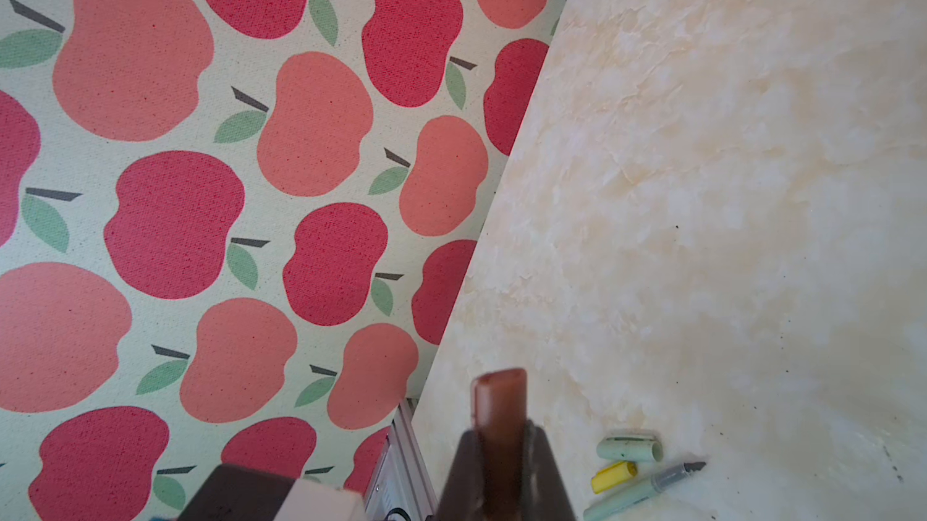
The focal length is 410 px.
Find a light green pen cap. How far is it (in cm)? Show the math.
Pixel: (636, 449)
Edge pixels: (597, 448), (662, 448)
Apparent size = 662 - 597 = 65 px
Real size ~ 5.4 cm
Distance = focal length * real size / apparent size = 410 * 5.4 / 65 = 34.1 cm
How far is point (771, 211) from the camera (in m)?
0.293
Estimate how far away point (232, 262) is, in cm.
57.4
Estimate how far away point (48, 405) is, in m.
0.522
